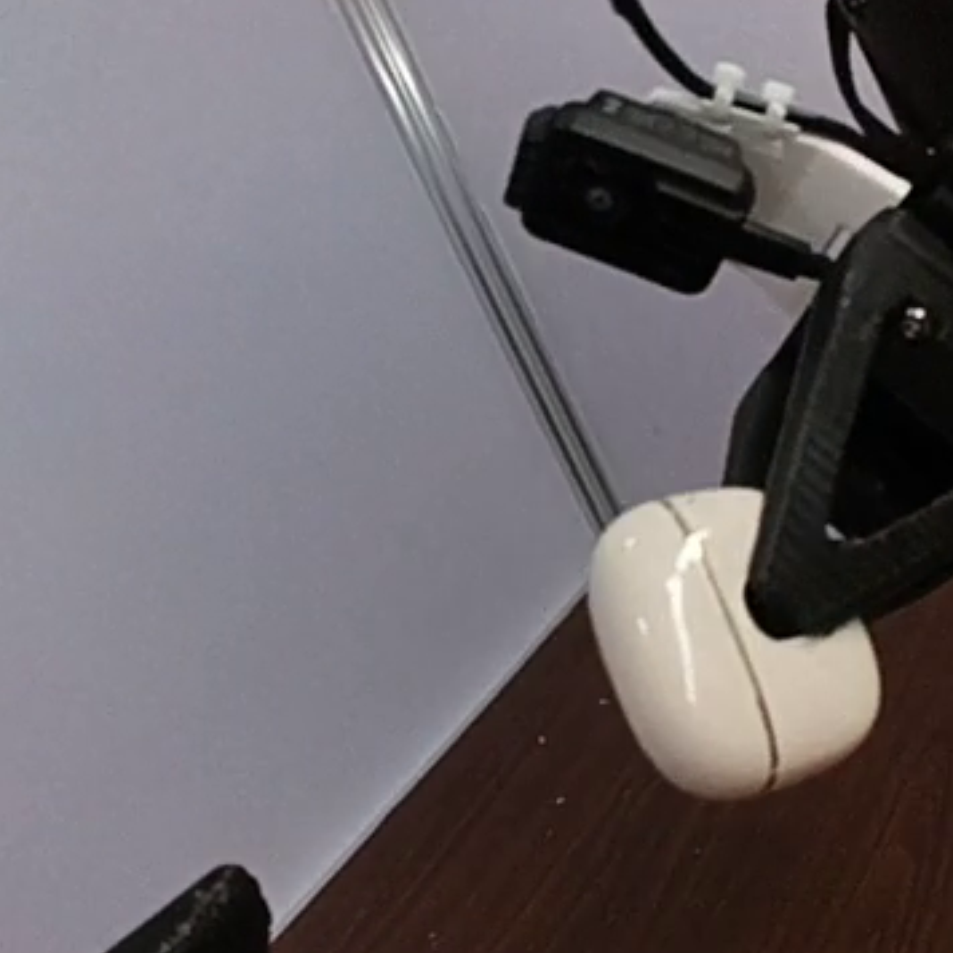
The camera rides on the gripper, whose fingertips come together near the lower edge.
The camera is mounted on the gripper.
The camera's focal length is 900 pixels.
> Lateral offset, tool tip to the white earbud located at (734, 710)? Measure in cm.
right: 1.7 cm
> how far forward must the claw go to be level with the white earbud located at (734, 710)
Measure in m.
roughly 0.042 m
